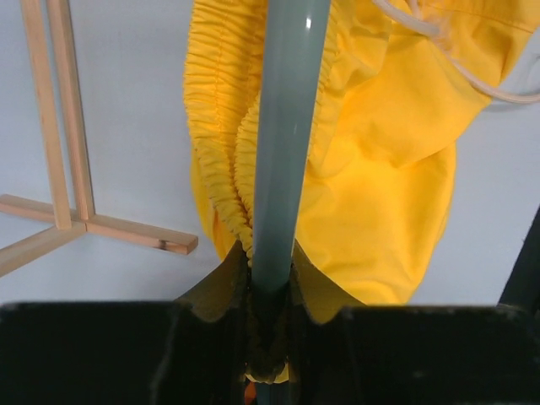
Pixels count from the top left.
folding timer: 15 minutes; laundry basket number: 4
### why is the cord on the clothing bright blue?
the cord isn't blue, it's a whitish colour.

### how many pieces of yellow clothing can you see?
there's one piece of yellow clothing.

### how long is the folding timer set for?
the folding timer is set for 15 minutes.

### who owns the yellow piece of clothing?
can't tell from the photo

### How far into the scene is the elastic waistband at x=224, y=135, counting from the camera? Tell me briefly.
Approximately 14.8 cm.

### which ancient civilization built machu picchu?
the inca

